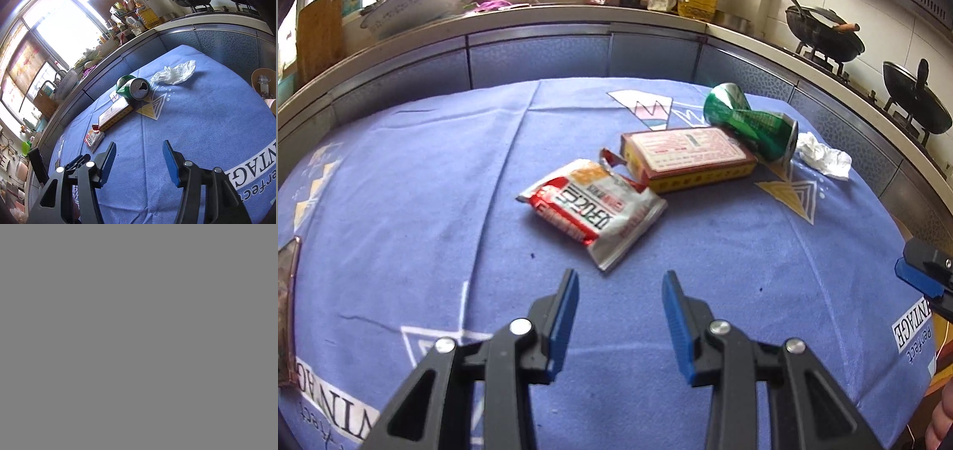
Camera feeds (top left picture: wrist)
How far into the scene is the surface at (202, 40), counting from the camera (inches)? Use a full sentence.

The camera is separated from the surface at (202, 40) by 15.7 inches.

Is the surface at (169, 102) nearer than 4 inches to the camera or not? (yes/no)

No.

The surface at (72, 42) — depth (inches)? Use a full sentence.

The distance from the camera to the surface at (72, 42) is 35.2 inches.

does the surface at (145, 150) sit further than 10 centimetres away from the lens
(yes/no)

Yes.

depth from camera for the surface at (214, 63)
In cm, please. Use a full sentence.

The surface at (214, 63) lies at roughly 19.2 centimetres from the camera.

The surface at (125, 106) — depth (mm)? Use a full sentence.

In camera coordinates, the surface at (125, 106) has a depth of 277 millimetres.

